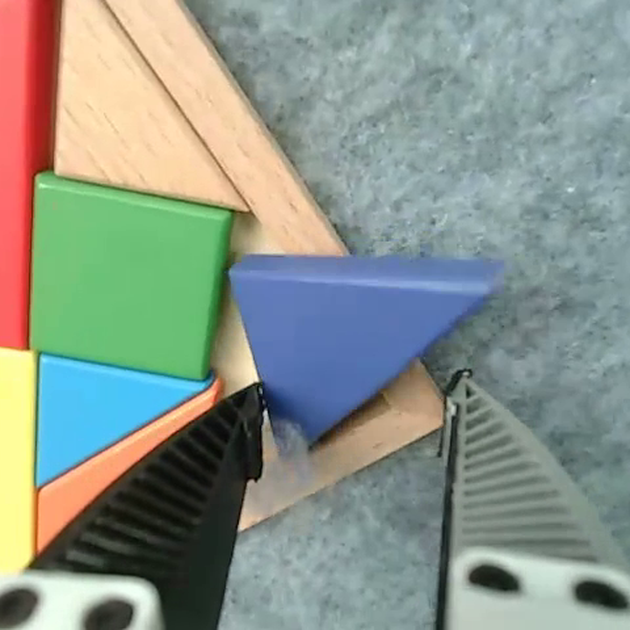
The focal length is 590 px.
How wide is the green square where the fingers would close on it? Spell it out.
Three centimetres.

